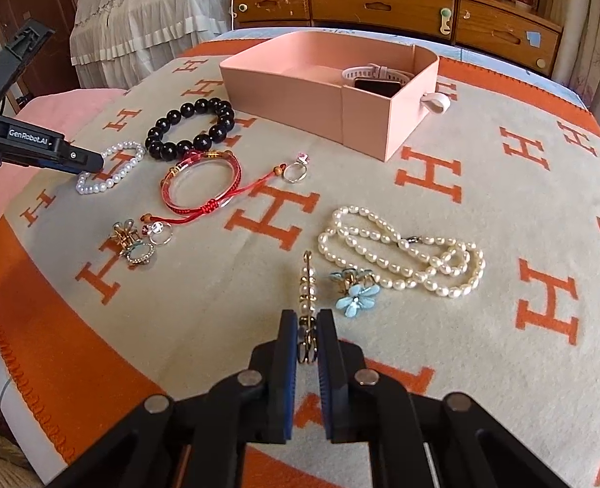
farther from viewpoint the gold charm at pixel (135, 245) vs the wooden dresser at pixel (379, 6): wooden dresser
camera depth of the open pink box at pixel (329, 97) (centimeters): 18.8
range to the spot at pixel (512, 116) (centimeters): 23.0
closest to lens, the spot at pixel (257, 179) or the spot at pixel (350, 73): spot at pixel (257, 179)
